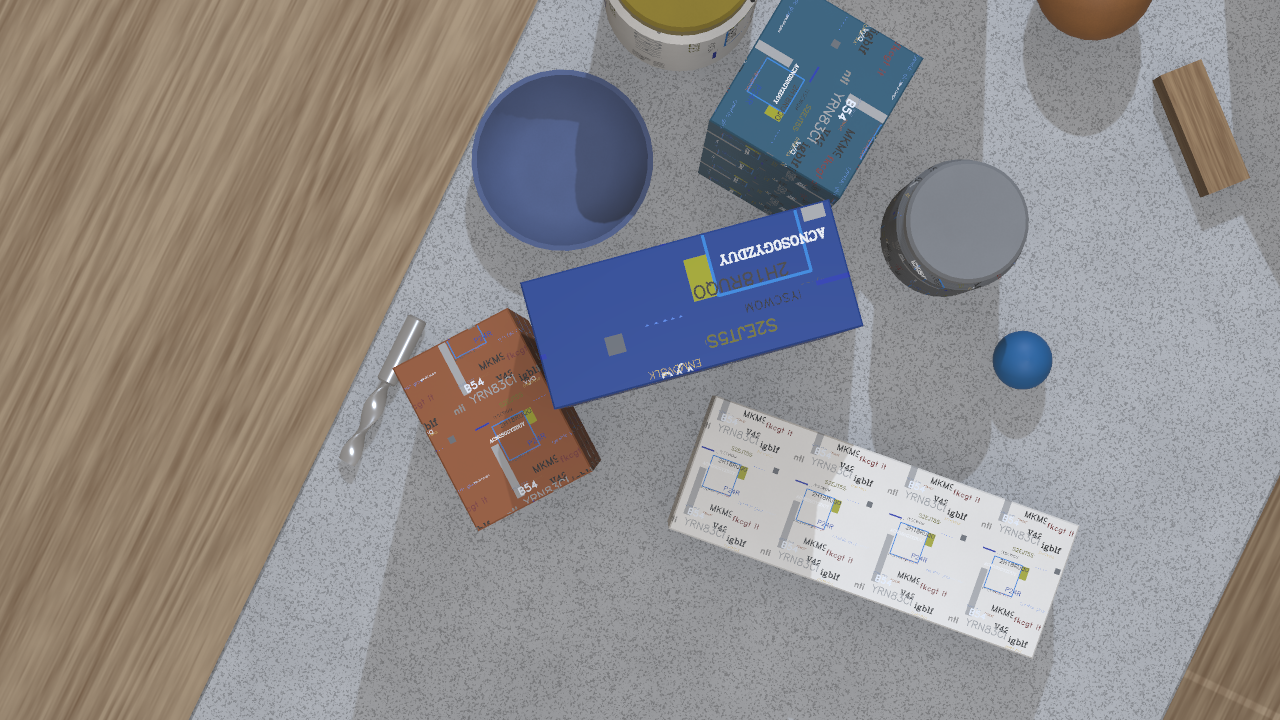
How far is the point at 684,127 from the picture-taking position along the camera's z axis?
1.10 m

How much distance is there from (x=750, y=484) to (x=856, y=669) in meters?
0.14

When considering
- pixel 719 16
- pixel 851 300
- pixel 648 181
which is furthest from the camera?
pixel 648 181

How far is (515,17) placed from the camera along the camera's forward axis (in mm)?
1832

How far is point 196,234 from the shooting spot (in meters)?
1.83

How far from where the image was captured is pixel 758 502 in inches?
40.69

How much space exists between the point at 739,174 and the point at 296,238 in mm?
905

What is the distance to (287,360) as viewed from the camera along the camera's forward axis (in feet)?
6.00

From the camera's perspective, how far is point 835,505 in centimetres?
103.3

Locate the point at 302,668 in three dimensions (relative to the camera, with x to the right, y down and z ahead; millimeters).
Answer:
(-194, 178, 1101)

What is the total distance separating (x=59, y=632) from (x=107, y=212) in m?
0.40

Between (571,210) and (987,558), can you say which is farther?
(571,210)

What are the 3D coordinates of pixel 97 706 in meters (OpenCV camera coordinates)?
(-0.517, 0.330, 1.823)

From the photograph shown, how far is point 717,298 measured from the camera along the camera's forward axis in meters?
0.88

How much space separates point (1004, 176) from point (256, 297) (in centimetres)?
99.5

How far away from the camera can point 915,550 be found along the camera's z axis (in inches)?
40.66

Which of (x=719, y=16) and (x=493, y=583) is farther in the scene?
(x=493, y=583)
